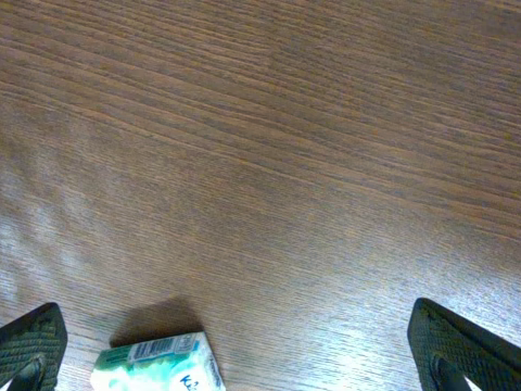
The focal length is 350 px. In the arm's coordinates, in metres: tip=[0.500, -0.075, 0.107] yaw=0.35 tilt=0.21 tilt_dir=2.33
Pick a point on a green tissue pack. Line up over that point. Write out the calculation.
Green tissue pack: at (167, 364)
Where the gripper would land: (254, 203)
Offset right in the picture ≈ -0.049 m
Offset up in the picture ≈ -0.096 m
Picture right, in the arm's axes = (cos(yaw), sin(yaw)) = (cos(0.35), sin(0.35)) = (0.939, 0.343)
Picture up, in the arm's axes = (-sin(yaw), cos(yaw)) = (-0.343, 0.939)
Move = offset right · picture right + offset up · picture up = -0.049 · (0.939, 0.343) + (-0.096) · (-0.343, 0.939) = (-0.013, -0.107) m
Goal = tip + move = (0.500, -0.075) + (-0.013, -0.107) = (0.487, -0.182) m
Length of the move = √((-0.013)² + (-0.107)²) = 0.108 m
Lined up before moving (within 0.02 m)? 0.108 ≥ 0.02, so no
